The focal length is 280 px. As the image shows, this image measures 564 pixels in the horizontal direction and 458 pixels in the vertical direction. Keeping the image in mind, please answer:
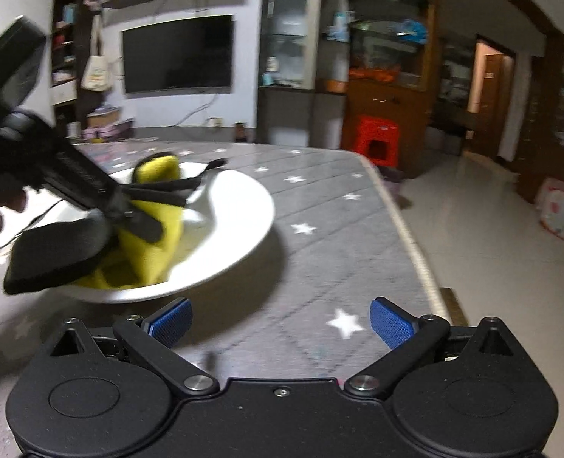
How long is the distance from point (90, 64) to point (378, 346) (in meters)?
2.964

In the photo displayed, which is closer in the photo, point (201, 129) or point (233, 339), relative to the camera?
point (233, 339)

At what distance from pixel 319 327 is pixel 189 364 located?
13.9cm

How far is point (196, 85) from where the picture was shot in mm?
2103

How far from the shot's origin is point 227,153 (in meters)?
0.500

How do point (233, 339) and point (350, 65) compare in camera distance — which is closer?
point (233, 339)

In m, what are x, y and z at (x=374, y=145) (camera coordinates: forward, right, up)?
(1.973, 0.690, 0.623)

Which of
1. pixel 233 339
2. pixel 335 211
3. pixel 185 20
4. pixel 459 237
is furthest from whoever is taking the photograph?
pixel 185 20

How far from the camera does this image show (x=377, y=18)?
1.812 meters

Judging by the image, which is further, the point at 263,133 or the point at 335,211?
the point at 263,133

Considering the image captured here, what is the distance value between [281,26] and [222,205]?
6.201 feet

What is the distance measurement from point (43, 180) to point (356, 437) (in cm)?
16.5

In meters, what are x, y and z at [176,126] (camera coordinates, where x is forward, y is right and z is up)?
(2.324, -0.953, 0.928)

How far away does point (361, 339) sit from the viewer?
0.179 meters

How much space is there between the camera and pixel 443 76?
3.362 meters

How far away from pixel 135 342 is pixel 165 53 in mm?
2609

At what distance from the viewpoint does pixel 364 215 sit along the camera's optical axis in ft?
1.089

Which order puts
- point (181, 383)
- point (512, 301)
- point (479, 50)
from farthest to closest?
point (479, 50) > point (512, 301) > point (181, 383)

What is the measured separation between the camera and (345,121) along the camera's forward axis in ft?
6.963

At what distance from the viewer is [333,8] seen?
1594 millimetres

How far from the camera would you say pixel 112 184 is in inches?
5.52

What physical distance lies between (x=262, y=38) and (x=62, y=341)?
2012 mm

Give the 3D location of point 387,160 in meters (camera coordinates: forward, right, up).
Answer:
(1.968, 0.788, 0.510)
